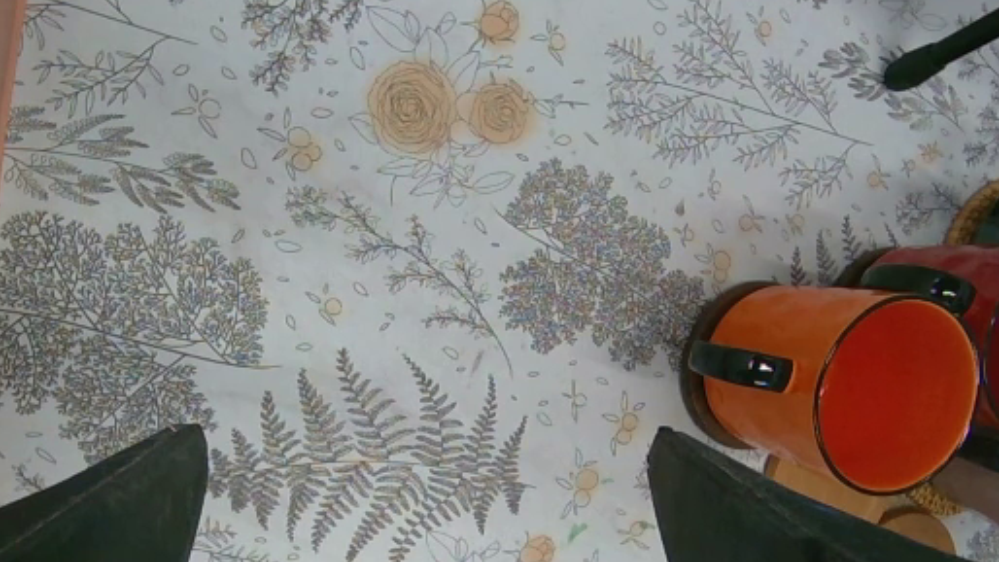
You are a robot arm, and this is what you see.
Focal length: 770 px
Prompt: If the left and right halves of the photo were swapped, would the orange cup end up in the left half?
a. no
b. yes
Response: b

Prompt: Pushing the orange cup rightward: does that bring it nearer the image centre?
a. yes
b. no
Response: b

